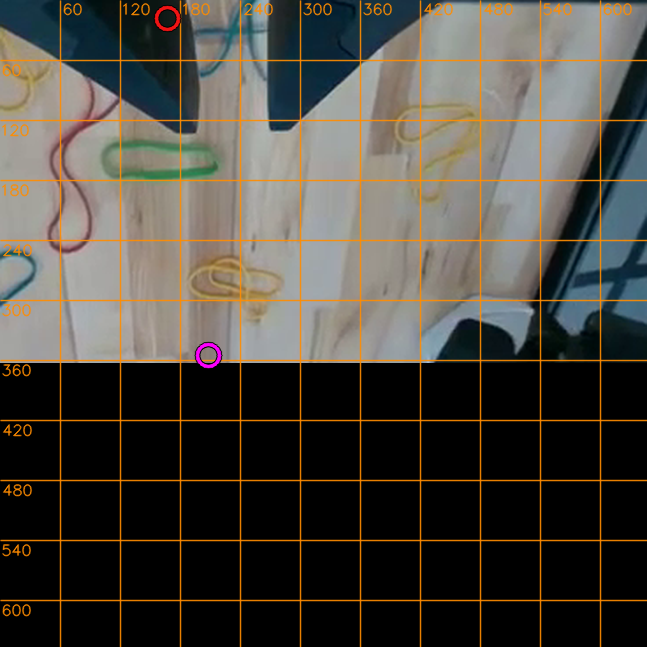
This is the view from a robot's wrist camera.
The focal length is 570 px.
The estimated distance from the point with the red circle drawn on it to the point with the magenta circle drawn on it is 433 millimetres.
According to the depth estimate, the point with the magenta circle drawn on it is 475 millimetres from the camera.
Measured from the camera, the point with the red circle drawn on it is 86 millimetres away.
